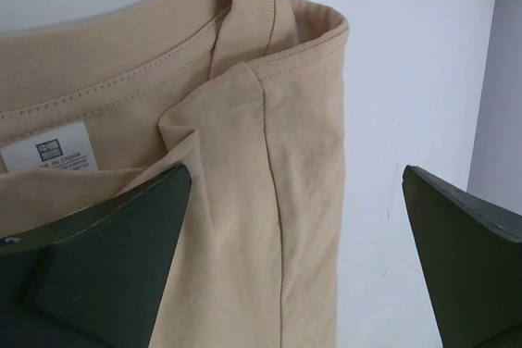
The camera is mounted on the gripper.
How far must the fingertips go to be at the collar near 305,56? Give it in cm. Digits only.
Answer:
6.2
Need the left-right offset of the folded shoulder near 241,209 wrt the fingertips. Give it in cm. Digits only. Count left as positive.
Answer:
2.2
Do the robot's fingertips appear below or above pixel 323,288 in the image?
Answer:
above
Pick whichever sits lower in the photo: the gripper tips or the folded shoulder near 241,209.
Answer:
the folded shoulder near 241,209
